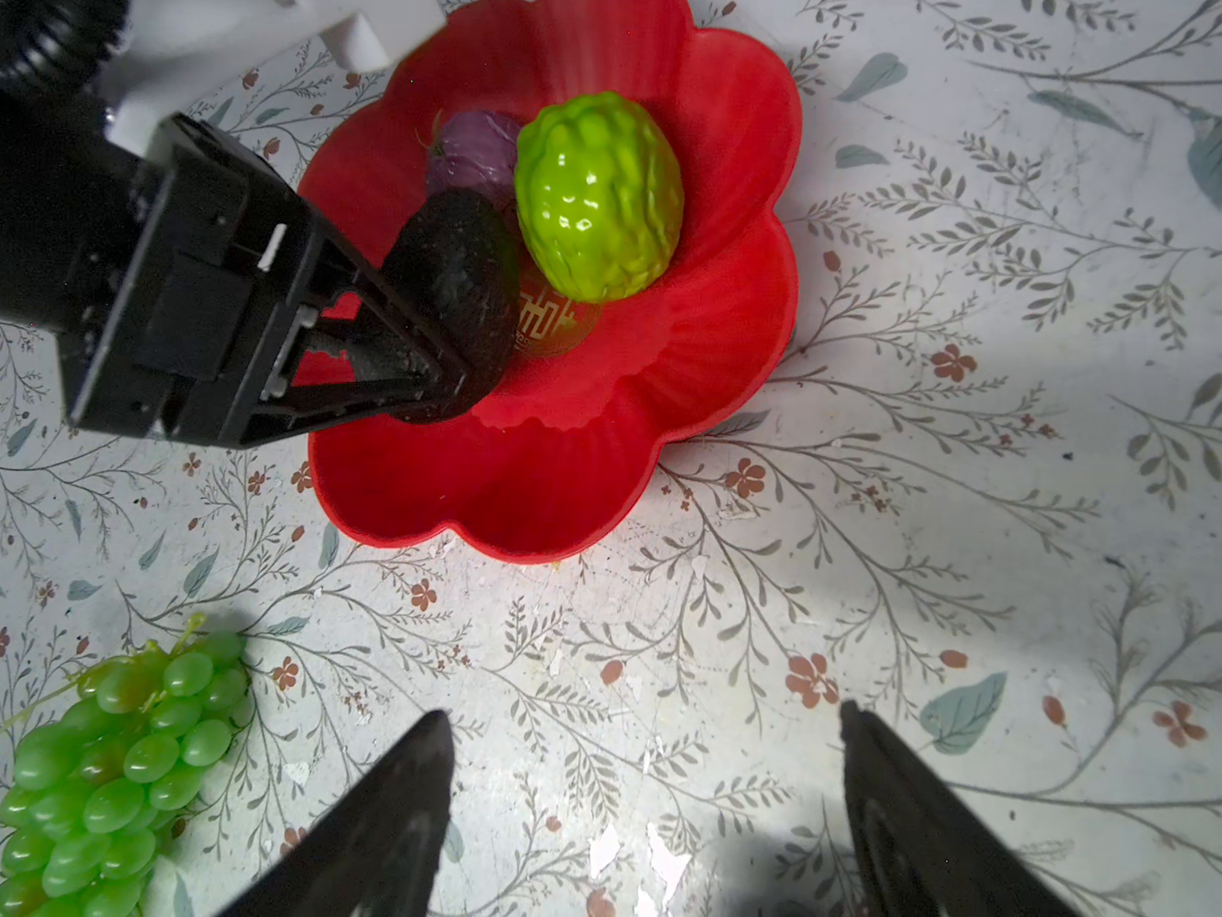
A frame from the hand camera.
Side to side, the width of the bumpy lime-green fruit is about 6.5 centimeters.
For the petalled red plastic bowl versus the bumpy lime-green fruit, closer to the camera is the bumpy lime-green fruit.
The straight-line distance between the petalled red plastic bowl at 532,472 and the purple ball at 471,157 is 13.2 centimeters.
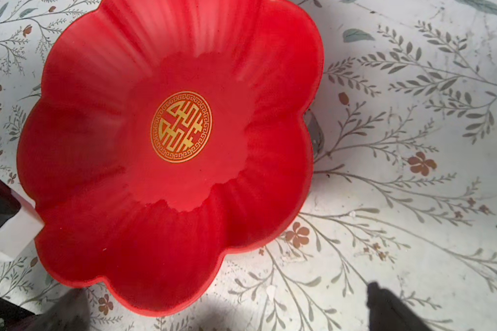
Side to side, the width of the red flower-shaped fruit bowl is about 24.1 centimeters.
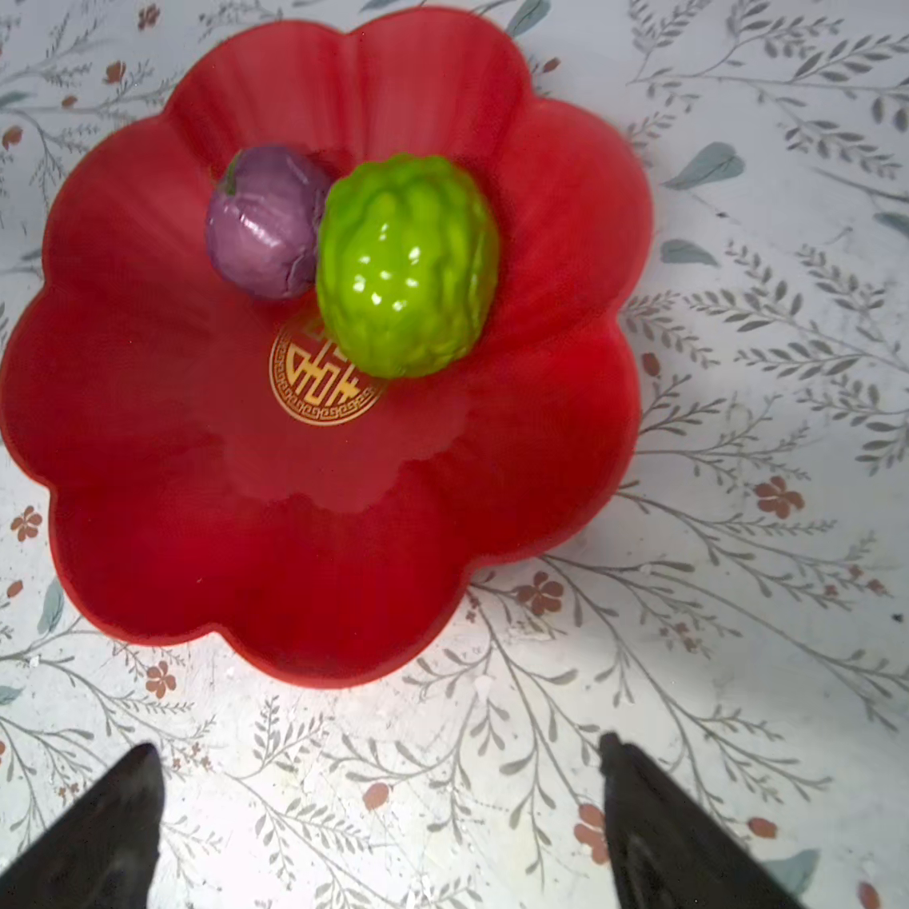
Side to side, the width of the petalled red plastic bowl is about 24.3 centimeters.
